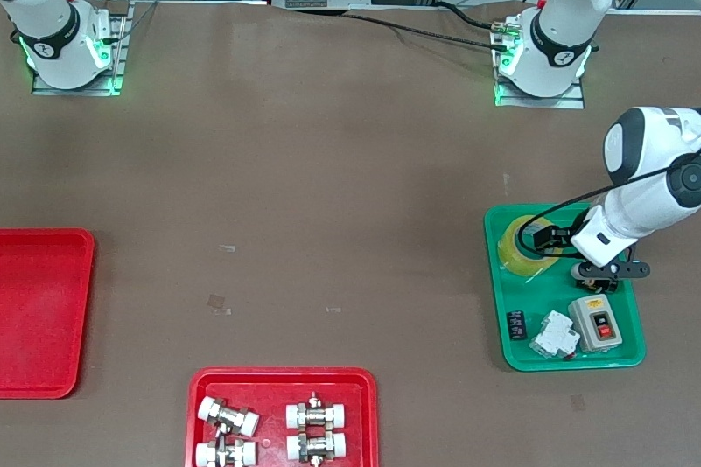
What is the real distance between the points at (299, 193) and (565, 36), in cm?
59.9
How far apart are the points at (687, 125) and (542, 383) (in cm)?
49.1
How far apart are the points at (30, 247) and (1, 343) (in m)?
0.20
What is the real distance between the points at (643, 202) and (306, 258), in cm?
58.7
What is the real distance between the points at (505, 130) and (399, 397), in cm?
62.7
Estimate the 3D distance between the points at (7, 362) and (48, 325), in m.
0.10
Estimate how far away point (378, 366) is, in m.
1.07
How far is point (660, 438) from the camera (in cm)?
102.7
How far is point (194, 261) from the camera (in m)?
1.14
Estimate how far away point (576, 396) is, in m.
1.05
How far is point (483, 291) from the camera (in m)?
1.12
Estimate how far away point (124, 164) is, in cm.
121.4
